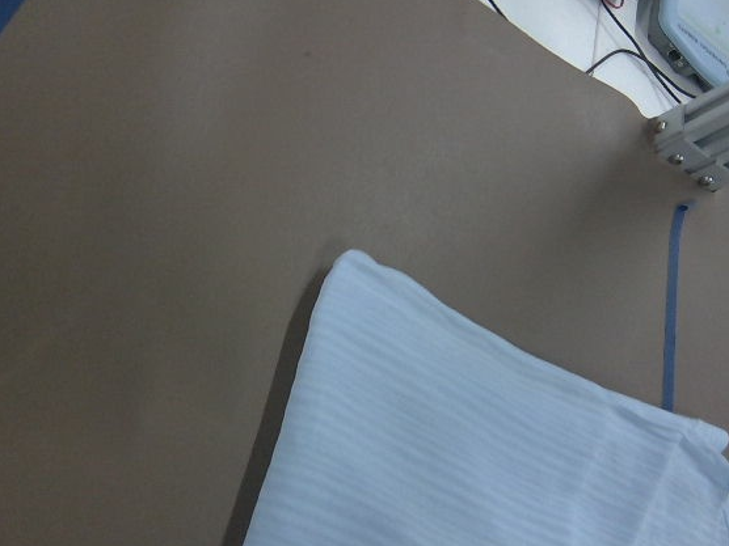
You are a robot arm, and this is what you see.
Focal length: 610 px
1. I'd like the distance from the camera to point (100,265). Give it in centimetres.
~23.0 centimetres
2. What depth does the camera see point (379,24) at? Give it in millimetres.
~342 millimetres
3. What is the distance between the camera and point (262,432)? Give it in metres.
~0.242 metres
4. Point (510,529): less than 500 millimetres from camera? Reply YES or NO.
YES
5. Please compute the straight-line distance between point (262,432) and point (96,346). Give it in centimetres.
~7.1 centimetres
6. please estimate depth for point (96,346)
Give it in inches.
~8.7 inches
